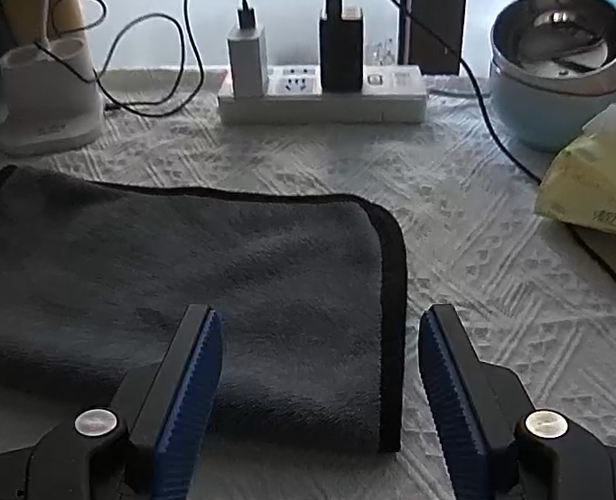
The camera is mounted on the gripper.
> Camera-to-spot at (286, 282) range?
approximately 33.1cm
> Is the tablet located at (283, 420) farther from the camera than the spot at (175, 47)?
not in the image
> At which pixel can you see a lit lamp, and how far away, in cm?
no lit lamp in view
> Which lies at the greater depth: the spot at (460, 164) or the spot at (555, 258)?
the spot at (460, 164)
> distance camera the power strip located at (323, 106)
approximately 48.2cm
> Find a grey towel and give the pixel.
(165, 268)
